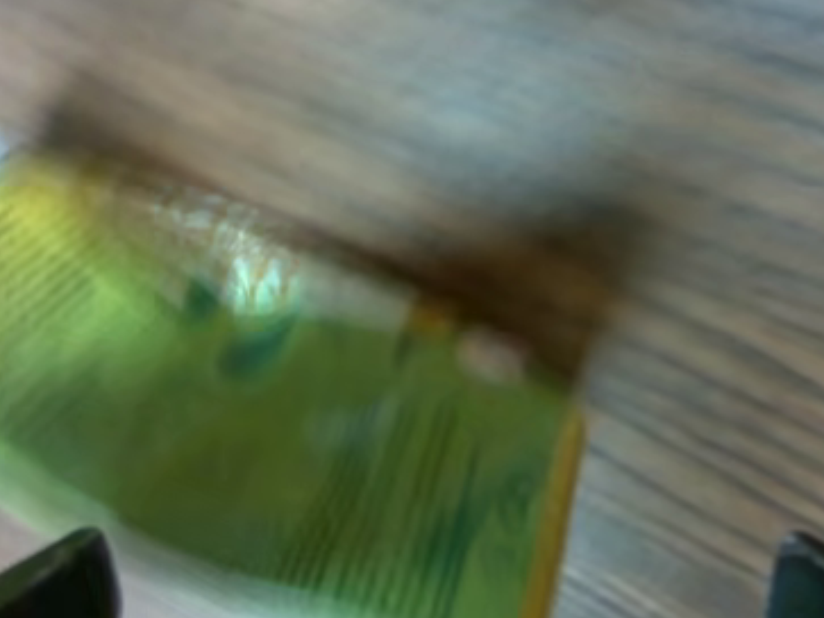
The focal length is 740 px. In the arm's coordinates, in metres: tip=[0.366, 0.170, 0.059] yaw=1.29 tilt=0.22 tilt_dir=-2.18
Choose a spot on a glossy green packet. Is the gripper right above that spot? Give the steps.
Glossy green packet: at (175, 385)
Spot straight below the gripper: (477, 445)
Error right in the image ≈ -0.050 m
Error up in the image ≈ 0.010 m
Image right, in the arm's axes = (cos(yaw), sin(yaw)) = (cos(1.29), sin(1.29)) = (0.277, 0.961)
Image up, in the arm's axes = (-sin(yaw), cos(yaw)) = (-0.961, 0.277)
Move = error right × image right + error up × image up = -0.050 × (0.277, 0.961) + 0.010 × (-0.961, 0.277) = (-0.023, -0.045) m
Goal = tip + move = (0.366, 0.170) + (-0.023, -0.045) = (0.343, 0.125) m
Length of the move = √((-0.023)² + (-0.045)²) = 0.051 m
Lined up (within 0.02 m)? 0.051 ≥ 0.02, so no
